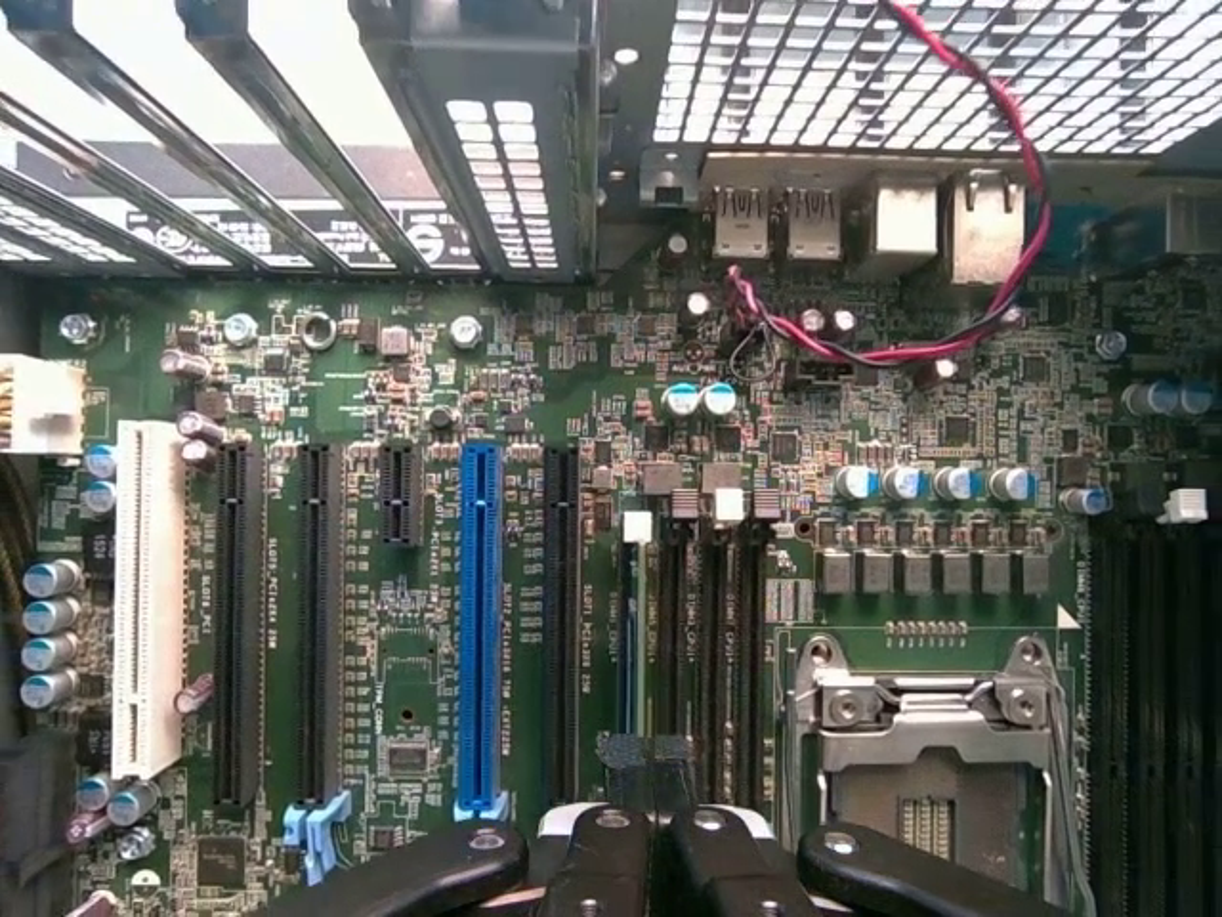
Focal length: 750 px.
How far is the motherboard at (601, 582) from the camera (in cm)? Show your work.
Real size ≈ 27.0 cm
Endpoints: (46, 589), (1088, 576)
Apparent size = √((1088 - 46)² + (589 - 576)²) = 1042 px
Depth = focal length · real size / apparent size = 750 · 27.0 / 1042 = 19.4 cm
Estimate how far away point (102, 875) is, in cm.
19.2
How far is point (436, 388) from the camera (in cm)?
19.7
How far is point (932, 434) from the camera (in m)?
0.200
